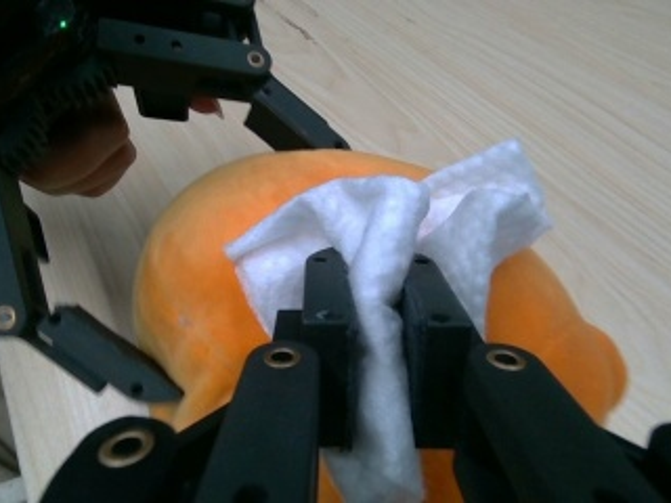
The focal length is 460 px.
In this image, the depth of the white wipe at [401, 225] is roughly 93 millimeters.
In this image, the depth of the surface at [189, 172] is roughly 273 millimeters.
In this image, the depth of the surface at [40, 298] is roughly 114 millimeters.
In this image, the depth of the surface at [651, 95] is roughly 304 millimeters.
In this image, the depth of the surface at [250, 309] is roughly 98 millimeters.
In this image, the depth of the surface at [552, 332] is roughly 100 millimeters.
